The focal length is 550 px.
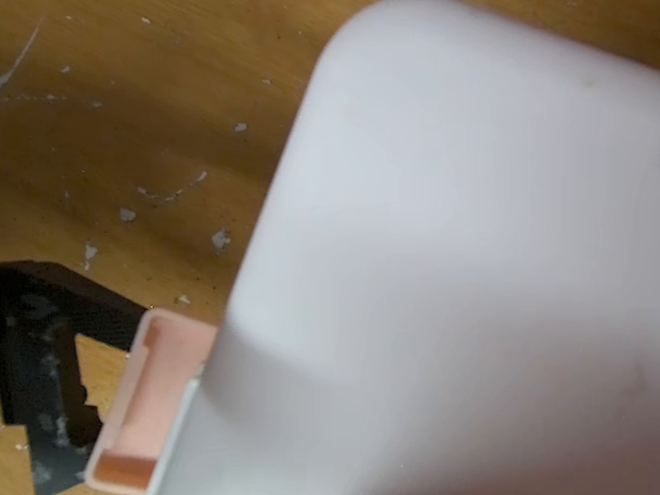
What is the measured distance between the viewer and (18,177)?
1.028 ft

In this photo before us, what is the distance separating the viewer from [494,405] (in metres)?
0.09

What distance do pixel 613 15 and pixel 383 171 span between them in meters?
0.20

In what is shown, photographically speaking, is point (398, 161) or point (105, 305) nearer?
point (398, 161)

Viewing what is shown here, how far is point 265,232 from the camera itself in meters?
0.11

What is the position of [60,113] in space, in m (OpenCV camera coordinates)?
(-0.133, -0.063, 0.311)

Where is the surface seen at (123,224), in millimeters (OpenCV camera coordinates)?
(-98, -10, 296)

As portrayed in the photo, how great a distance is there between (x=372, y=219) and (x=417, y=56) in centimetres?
3.0

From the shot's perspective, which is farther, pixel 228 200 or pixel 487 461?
pixel 228 200

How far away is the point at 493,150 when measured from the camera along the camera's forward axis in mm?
98

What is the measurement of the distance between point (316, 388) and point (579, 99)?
0.07 metres

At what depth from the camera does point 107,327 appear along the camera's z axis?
16.4cm

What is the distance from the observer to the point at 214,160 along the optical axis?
28.6 cm

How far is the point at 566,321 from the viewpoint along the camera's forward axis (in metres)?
0.09

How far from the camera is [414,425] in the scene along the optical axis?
0.10 m

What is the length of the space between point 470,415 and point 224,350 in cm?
4.8

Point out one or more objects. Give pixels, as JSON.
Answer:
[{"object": "pink latch", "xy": [145, 403]}]
